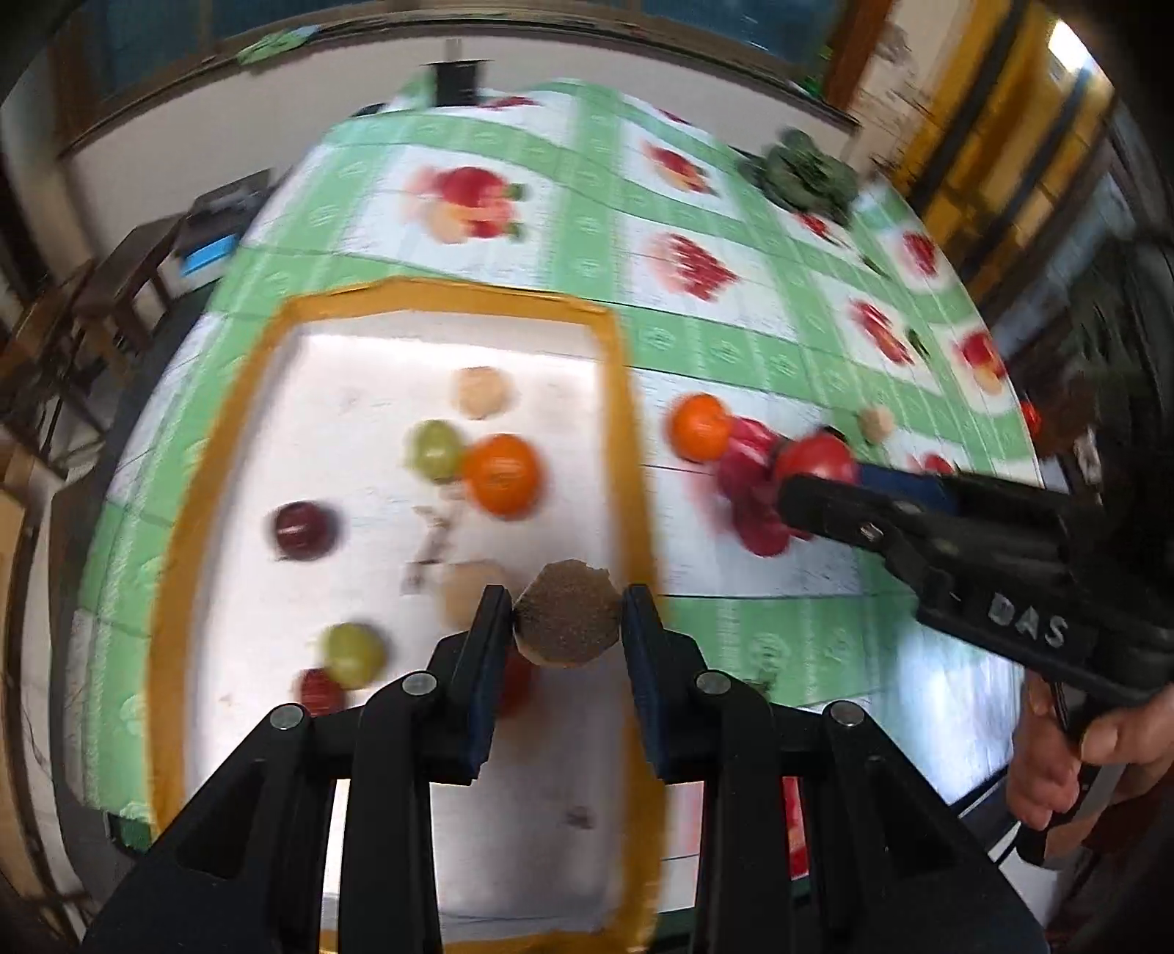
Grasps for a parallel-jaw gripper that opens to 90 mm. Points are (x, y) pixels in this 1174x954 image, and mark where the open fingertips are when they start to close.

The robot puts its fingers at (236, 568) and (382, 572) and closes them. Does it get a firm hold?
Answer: No

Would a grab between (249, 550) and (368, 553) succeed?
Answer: Yes

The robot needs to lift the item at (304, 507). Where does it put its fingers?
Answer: [[273, 578], [343, 500]]

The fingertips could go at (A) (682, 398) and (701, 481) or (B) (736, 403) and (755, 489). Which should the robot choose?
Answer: A

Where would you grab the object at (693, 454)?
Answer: [[651, 406], [734, 470]]

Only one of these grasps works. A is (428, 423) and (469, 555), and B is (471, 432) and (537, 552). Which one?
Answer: B

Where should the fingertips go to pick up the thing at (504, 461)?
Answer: [[440, 481], [562, 495]]

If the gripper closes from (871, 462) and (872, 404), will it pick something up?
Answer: Yes

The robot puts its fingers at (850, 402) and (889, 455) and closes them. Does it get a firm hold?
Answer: Yes

